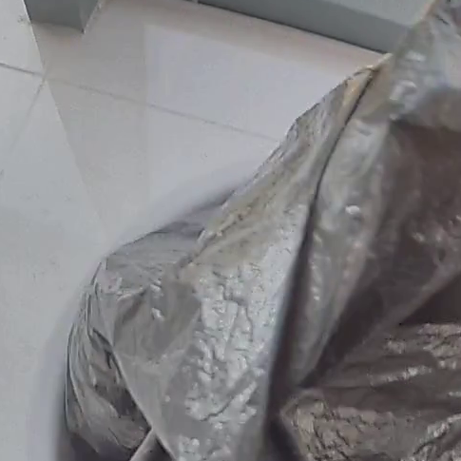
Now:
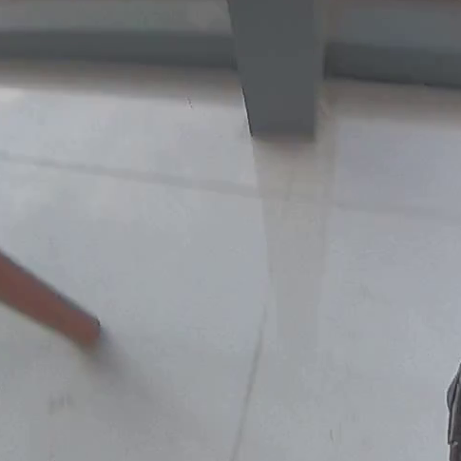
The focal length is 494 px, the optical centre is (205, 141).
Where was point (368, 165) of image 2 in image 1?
[122, 62]
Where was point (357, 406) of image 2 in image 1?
[59, 258]
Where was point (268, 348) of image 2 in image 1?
out of view
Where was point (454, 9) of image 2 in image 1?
out of view
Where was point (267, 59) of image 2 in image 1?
out of view
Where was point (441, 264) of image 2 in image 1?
[160, 154]
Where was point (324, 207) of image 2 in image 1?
[74, 91]
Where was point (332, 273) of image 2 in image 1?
[65, 146]
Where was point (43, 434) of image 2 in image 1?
out of view
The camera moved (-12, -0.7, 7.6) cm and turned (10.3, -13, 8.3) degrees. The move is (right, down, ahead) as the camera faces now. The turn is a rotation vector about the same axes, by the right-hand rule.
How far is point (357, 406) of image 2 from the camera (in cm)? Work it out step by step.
Same point in image 1: (59, 258)
Lens distortion: too large to triangulate
Depth by eye: about 31.7 cm
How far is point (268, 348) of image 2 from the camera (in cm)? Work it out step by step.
Same point in image 1: out of view, so can't triangulate
Depth by eye: about 35.4 cm
